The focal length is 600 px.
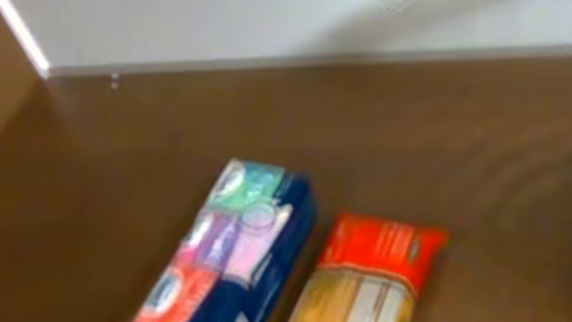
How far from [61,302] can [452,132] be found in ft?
1.247

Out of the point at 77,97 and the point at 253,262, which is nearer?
the point at 253,262

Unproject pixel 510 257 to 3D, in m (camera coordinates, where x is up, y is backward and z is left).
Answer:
(-0.075, -0.443, -0.176)

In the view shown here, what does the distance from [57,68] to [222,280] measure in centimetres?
50.0

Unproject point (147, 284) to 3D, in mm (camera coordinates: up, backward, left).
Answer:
(-105, -515, 115)

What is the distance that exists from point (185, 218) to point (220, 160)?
0.077m

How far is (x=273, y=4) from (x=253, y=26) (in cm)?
4.0

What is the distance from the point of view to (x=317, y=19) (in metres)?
0.666

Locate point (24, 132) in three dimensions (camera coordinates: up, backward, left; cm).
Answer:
(3.1, -72.3, 29.6)

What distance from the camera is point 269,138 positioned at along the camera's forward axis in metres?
0.614

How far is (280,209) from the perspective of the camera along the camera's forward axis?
46.1 centimetres

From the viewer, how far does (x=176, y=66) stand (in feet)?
2.466

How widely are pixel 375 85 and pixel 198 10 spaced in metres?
0.220

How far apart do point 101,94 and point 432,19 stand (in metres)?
0.398

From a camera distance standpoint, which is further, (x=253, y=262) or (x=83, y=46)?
(x=83, y=46)

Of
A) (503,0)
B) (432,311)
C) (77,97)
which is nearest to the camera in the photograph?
(432,311)

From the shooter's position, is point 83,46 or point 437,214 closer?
point 437,214

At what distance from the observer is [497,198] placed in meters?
0.488

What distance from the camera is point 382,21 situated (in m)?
0.648

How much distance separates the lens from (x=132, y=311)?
497 millimetres

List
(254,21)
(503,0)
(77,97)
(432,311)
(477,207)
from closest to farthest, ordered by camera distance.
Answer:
1. (432,311)
2. (477,207)
3. (503,0)
4. (254,21)
5. (77,97)

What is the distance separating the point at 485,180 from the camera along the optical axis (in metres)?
0.504

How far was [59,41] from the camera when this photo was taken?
77.7 cm
